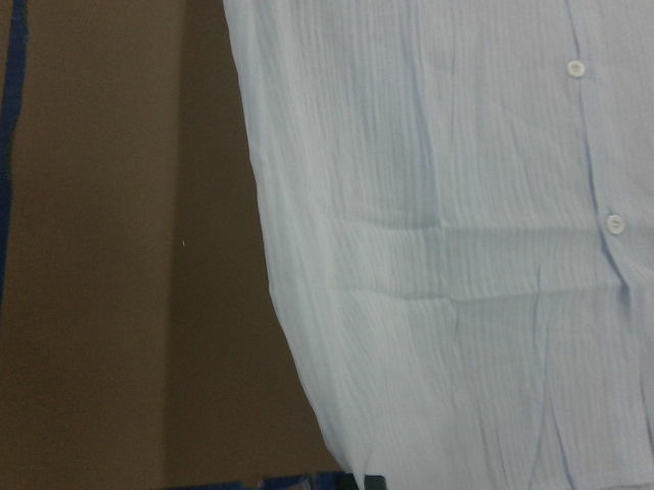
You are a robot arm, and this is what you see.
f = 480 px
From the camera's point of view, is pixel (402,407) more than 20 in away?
no

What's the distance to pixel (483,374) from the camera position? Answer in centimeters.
28.1 cm

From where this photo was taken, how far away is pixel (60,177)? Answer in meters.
0.246 m

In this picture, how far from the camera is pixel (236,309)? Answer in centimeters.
25.4 cm

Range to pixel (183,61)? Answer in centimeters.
26.9 cm

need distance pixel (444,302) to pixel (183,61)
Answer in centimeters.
20.4 cm

